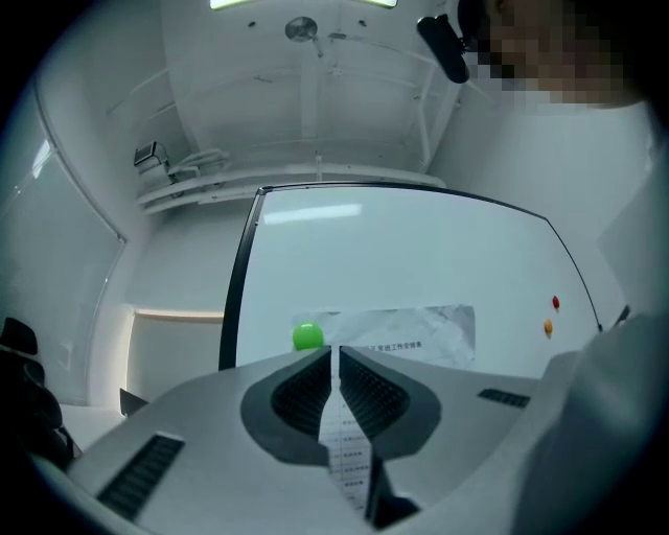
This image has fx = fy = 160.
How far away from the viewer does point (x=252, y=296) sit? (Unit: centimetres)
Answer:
16.9 cm
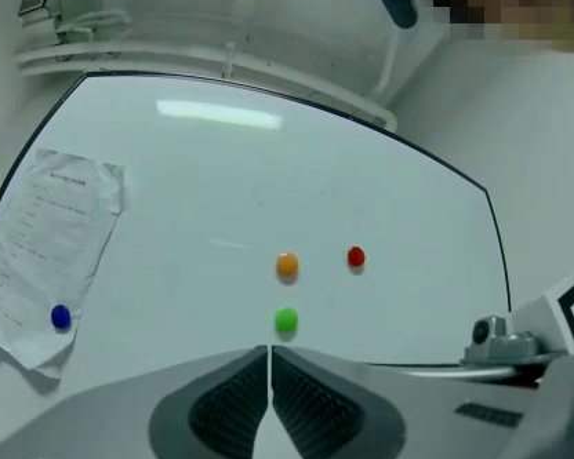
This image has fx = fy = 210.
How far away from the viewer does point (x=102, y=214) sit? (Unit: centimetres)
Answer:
21.4 cm
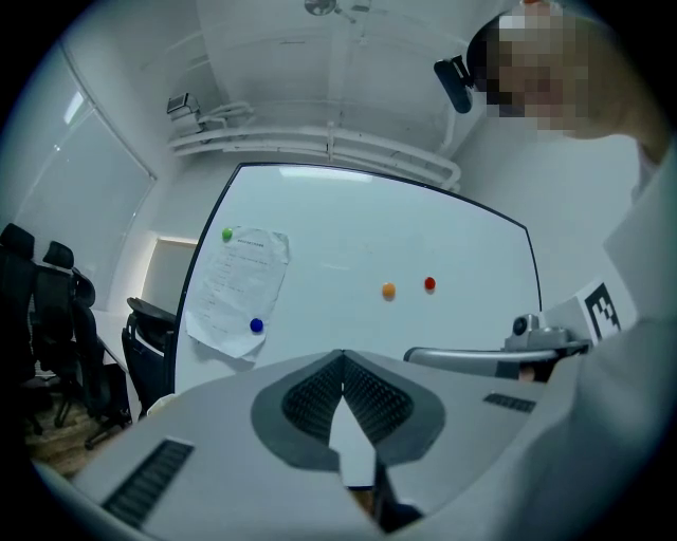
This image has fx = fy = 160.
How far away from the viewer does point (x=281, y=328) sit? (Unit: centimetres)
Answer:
31.3 cm
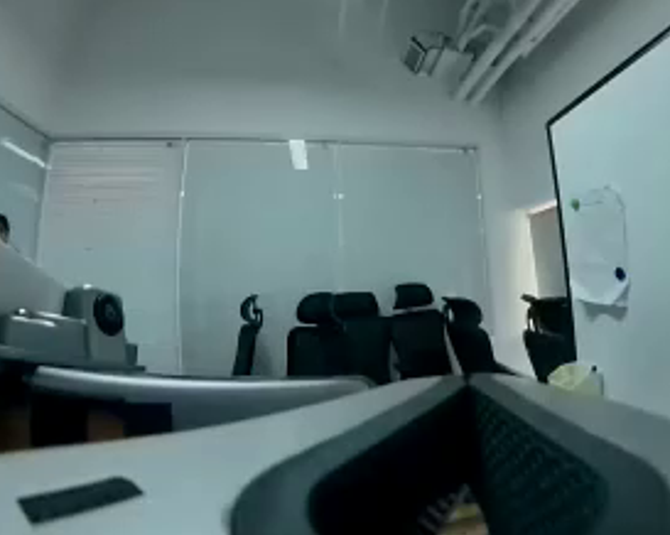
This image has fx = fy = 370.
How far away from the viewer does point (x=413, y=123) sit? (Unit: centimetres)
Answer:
287.1 cm
